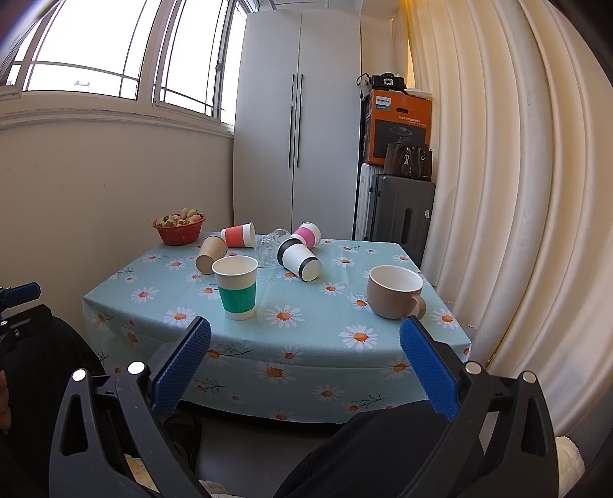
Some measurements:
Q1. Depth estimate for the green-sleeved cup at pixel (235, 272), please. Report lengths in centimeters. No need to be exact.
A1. ~36 centimeters.

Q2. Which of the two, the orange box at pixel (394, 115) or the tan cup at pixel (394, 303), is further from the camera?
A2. The orange box.

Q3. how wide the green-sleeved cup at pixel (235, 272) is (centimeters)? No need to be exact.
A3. ~6 centimeters.

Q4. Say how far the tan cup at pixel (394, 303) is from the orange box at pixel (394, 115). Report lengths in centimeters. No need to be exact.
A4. ~144 centimeters.

